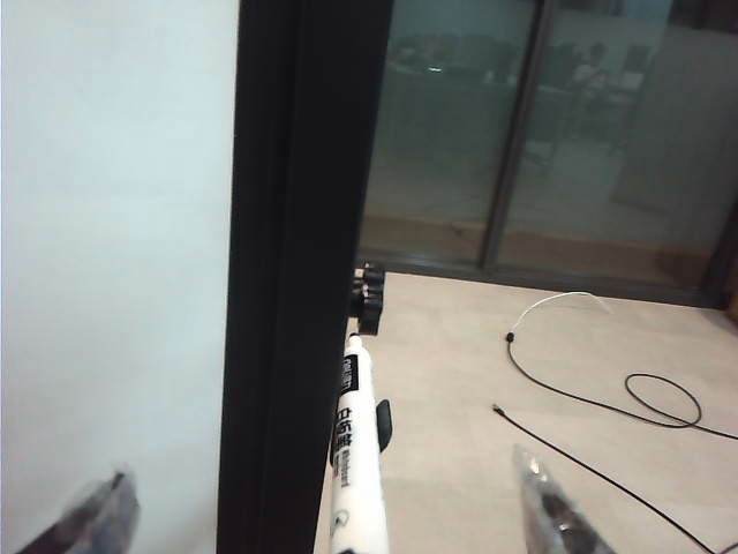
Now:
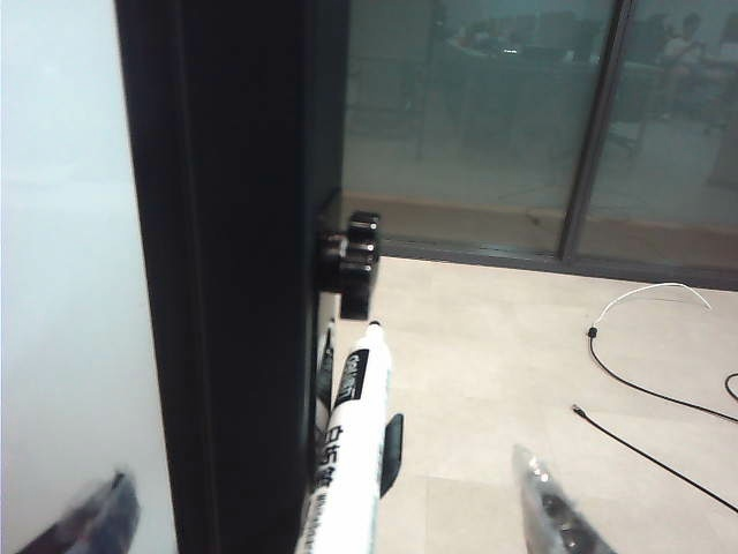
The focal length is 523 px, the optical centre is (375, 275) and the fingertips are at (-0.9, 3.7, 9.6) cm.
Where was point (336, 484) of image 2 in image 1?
[353, 445]
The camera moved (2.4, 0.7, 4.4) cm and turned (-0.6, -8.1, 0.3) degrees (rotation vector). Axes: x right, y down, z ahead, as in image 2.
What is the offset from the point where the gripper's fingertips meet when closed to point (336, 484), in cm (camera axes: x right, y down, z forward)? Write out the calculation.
Match in image 1: (353, 445)
Lens distortion: small
Corrected for the turn = (353, 445) rotated by (0.6, 8.1, -0.3) degrees = (428, 440)
Disparity in x = 428 − 336 = 92 px
Pixels from centre = 428 − 375 = 53 px
Depth = (focal length × move right − pixels from centre × move ahead) ÷ disparity = (523 × 2.4 − 53 × 4.4) ÷ 92 = (1255.2 − 233.2) ÷ 92 = 1022 ÷ 92 = 11.1 cm
Right of the camera = (x − centre x) × depth ÷ focal length = (336 − 375) × 11.1 ÷ 523 = -0.8 cm
Down from the camera = (y − centre y) × depth ÷ focal length = (484 − 275) × 11.1 ÷ 523 = 4.4 cm
From the fingertips = (right, down, depth) − fingertips = (-0.8, 4.4, 11.1) − (-0.9, 3.7, 9.6) = (0.1, 0.7, 1.5) cm
Between the fingers? maybe
